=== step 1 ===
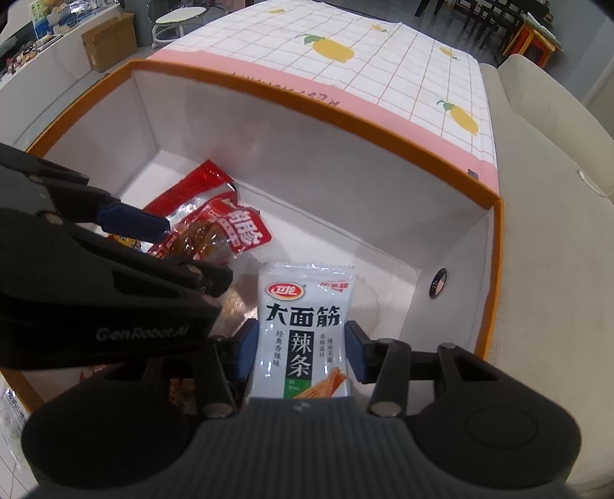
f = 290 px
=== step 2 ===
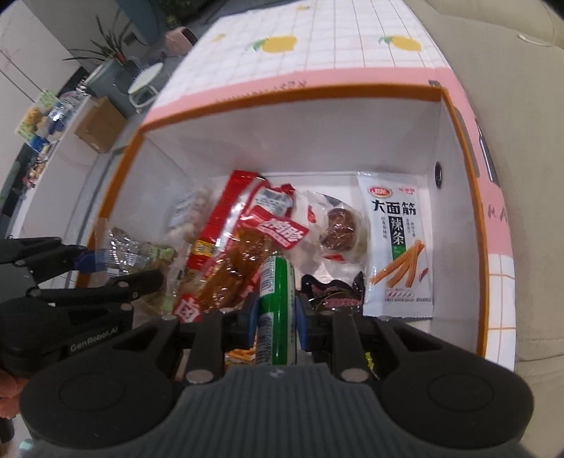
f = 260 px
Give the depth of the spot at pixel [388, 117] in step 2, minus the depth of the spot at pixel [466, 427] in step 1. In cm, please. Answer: 13.2
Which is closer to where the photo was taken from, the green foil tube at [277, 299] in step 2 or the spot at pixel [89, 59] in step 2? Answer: green foil tube at [277, 299] in step 2
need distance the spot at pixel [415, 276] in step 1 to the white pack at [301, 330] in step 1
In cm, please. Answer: 13.3
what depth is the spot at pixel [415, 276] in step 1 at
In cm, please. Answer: 23.1
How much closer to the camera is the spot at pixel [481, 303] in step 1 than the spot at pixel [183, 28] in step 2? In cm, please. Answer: 118.9
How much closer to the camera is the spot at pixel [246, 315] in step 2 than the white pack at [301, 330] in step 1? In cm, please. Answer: 4.1
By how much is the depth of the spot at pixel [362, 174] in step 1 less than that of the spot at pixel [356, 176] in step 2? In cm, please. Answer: 8.1
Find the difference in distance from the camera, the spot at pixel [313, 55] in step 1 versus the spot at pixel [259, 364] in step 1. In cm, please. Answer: 24.3
